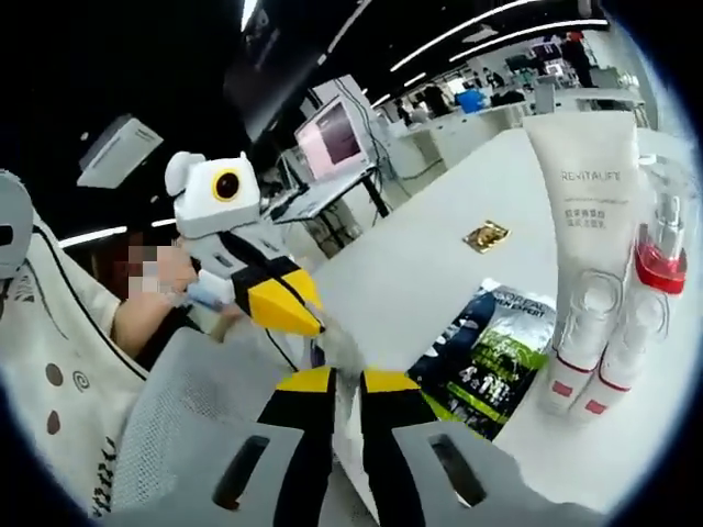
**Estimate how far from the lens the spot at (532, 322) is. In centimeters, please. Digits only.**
16.8

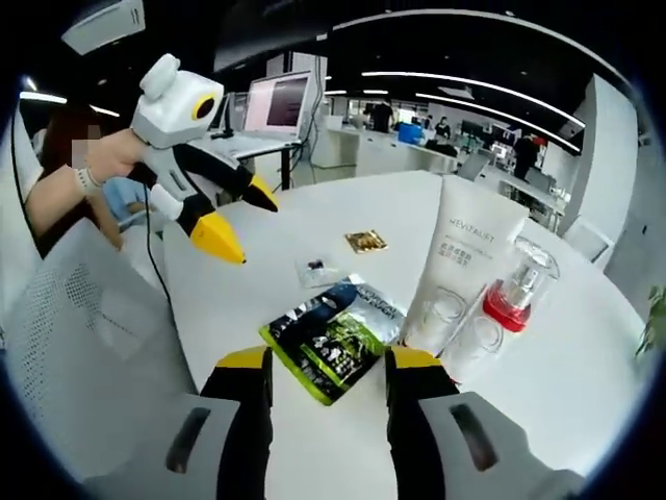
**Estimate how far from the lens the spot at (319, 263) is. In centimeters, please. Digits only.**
34.6

